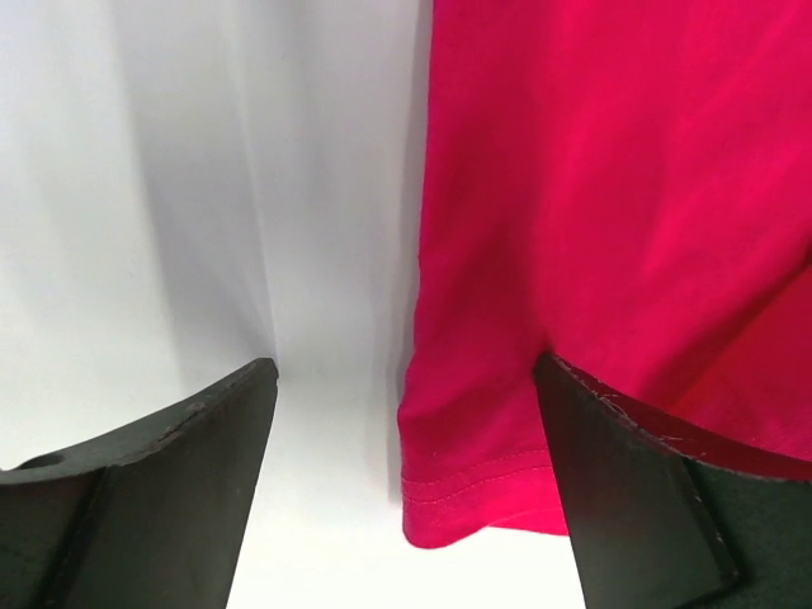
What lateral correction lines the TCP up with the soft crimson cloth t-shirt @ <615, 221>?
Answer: Right 5.6 cm.
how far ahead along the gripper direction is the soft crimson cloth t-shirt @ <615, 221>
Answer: Roughly 1.9 cm.
